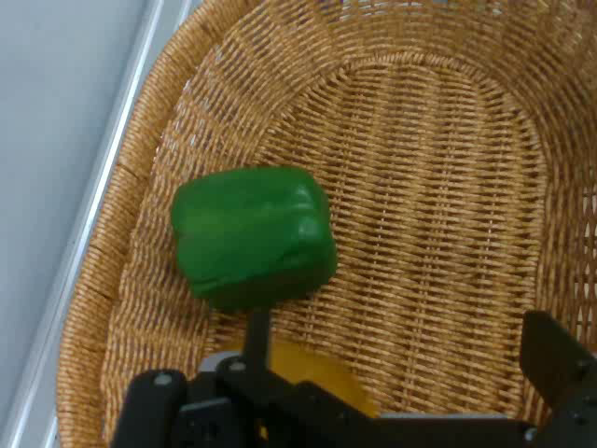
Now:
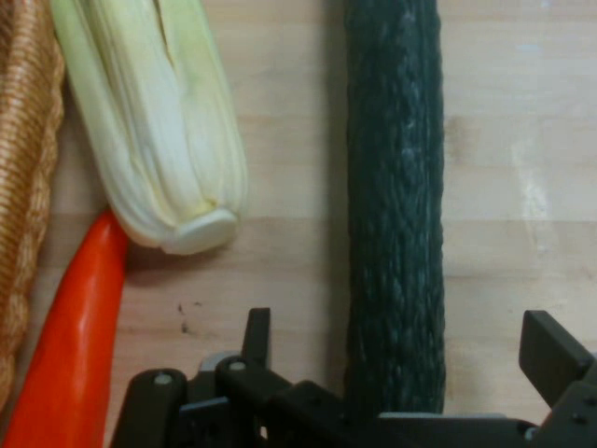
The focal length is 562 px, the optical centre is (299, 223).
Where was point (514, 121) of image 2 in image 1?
out of view
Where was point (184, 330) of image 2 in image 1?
out of view
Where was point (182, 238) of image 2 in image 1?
out of view
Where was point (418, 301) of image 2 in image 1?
out of view
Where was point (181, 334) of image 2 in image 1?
out of view
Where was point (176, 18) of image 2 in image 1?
out of view
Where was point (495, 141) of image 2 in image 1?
out of view
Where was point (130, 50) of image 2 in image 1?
out of view
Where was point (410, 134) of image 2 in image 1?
out of view
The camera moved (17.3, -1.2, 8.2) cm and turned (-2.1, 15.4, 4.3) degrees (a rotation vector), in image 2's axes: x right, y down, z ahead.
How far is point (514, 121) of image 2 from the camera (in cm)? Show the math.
Same point in image 1: out of view, so can't triangulate
Depth ≈ 24.4 cm
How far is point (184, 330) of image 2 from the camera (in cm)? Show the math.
Same point in image 1: out of view, so can't triangulate
Depth ≈ 22.6 cm
